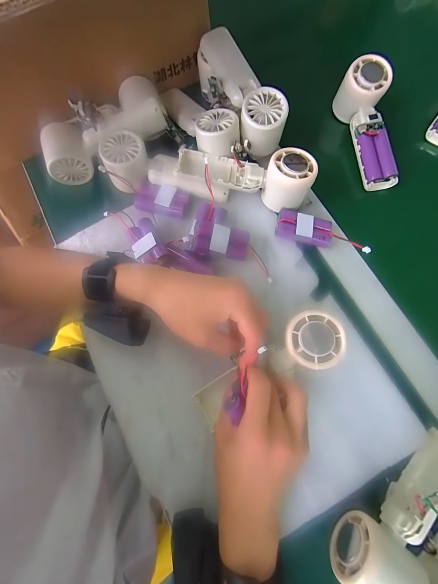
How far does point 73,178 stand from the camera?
351 mm

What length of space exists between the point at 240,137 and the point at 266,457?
1.105ft

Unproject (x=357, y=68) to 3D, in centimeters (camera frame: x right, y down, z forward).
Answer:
(17.9, -28.7, 32.9)

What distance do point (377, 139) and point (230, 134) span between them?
0.19 meters

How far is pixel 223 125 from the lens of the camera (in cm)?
31.0

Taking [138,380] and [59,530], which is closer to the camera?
[59,530]

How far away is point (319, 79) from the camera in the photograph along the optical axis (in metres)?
1.03

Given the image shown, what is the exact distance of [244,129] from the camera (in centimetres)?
31.0

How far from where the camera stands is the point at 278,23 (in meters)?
0.93

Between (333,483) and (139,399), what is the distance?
0.22m

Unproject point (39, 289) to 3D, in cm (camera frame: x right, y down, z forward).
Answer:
(-19.0, -0.2, 27.2)

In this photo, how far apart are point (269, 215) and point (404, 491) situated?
0.33 m

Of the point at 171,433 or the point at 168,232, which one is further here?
the point at 168,232

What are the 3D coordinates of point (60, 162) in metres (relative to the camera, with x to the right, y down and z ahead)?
(-0.200, -0.163, 0.324)

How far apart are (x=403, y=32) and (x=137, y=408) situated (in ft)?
2.77

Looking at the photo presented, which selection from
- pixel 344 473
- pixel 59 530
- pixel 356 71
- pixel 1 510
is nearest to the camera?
pixel 1 510

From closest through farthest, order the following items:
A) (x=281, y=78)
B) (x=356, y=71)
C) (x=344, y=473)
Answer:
(x=344, y=473), (x=356, y=71), (x=281, y=78)

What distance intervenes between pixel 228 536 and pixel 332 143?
1.654 ft

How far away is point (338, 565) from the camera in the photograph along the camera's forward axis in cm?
22.6

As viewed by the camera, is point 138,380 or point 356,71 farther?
point 356,71

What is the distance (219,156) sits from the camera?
321mm

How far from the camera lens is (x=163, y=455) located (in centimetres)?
27.2

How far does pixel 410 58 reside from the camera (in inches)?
21.24
